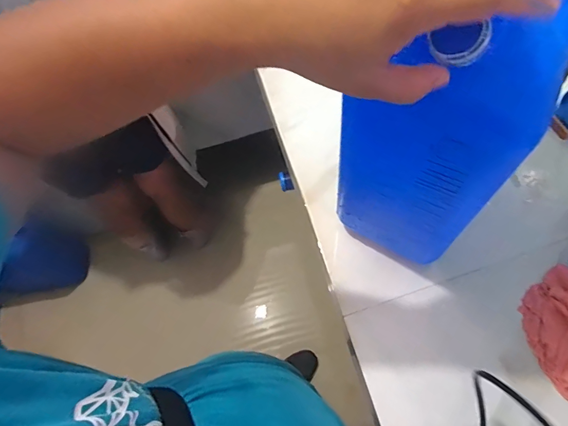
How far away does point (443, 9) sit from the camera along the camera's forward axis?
0.564 feet

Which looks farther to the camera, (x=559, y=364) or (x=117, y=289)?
(x=117, y=289)

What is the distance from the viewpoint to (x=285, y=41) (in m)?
0.206

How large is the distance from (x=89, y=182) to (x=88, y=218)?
16.49 inches

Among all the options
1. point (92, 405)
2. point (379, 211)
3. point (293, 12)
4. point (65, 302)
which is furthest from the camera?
point (65, 302)

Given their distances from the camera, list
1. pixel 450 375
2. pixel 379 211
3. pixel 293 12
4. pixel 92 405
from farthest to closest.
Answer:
pixel 450 375, pixel 379 211, pixel 92 405, pixel 293 12

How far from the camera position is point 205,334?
1870mm

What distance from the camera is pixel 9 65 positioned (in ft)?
0.754

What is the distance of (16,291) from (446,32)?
5.237 feet

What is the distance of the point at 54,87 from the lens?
0.834 feet

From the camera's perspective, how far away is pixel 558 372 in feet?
1.613

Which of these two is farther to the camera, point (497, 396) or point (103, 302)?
point (103, 302)

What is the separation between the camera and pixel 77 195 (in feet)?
3.491

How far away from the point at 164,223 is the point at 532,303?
1.122 meters

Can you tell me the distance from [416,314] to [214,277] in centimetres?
109.7

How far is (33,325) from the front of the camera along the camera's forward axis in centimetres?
142.8

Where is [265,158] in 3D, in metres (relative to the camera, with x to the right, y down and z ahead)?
(-0.063, -0.206, 1.383)

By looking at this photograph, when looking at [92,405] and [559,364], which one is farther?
[559,364]

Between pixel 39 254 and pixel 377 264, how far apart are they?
124.9 centimetres

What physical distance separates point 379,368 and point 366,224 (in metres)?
0.196

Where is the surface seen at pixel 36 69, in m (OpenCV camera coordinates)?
(-0.152, -0.090, 0.240)

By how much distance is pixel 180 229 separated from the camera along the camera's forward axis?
1381mm

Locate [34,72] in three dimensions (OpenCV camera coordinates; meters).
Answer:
(-0.154, -0.089, 0.241)
